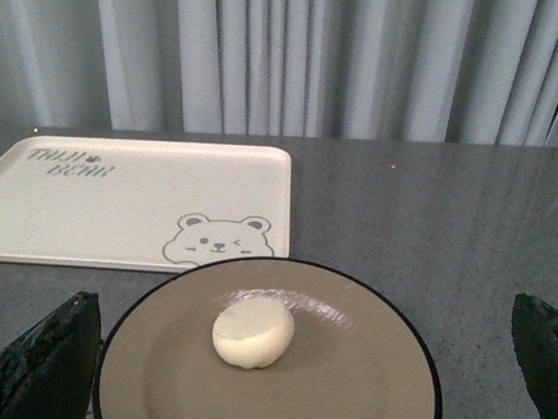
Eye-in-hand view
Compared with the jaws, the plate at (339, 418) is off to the right.
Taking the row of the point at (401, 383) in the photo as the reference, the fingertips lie above it.
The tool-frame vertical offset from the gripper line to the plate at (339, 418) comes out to 22.8 centimeters down.
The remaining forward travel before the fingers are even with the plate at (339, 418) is 14.2 centimeters.
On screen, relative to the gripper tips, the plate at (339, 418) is lower.
